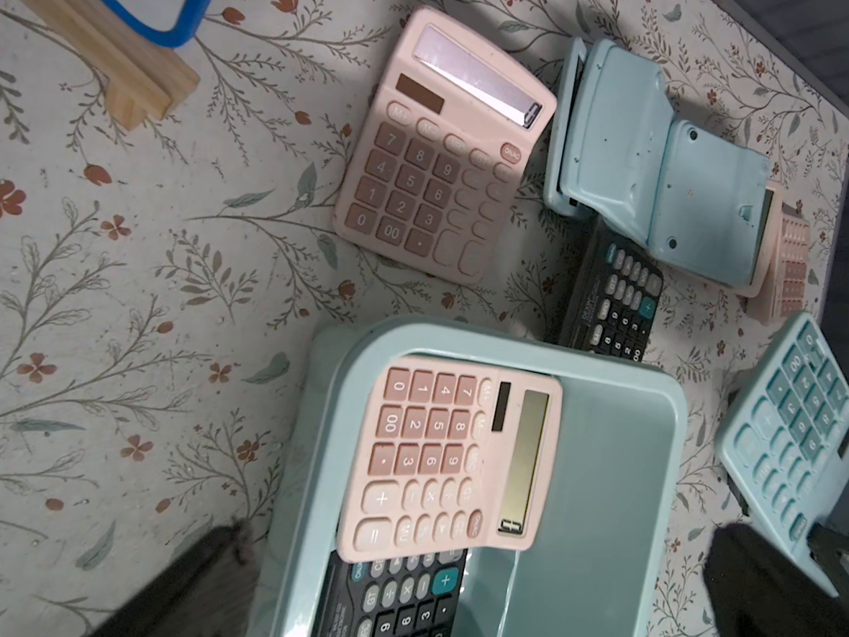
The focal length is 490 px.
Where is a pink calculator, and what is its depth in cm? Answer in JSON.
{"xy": [462, 109], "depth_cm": 32.6}
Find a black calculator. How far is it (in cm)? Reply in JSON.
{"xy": [385, 612], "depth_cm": 32.7}
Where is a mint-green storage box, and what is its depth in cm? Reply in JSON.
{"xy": [557, 601], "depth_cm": 32.7}
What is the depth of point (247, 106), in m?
0.284
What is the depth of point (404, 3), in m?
0.328
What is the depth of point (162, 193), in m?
0.267
